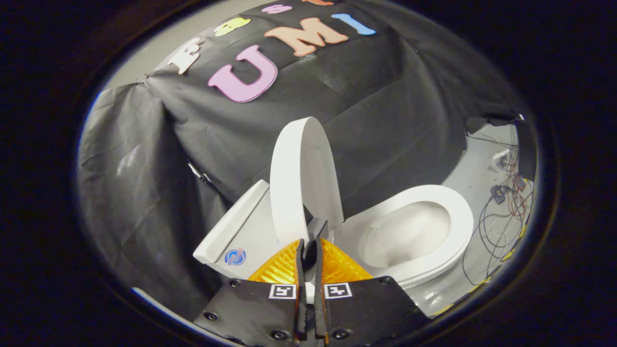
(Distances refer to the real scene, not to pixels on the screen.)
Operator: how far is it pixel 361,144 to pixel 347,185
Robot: 226 millimeters
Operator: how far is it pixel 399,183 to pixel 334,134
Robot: 455 millimeters
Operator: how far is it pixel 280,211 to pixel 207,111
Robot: 719 millimeters
